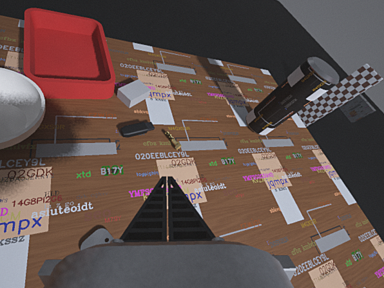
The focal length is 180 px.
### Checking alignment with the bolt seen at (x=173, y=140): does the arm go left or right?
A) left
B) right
B

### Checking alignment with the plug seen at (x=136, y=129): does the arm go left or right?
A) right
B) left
B

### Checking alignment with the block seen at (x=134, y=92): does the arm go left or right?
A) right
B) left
B

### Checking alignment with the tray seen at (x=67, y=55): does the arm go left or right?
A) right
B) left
B

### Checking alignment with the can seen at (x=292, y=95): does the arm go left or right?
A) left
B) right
B

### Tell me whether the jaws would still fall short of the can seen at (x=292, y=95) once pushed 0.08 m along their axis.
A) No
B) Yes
B

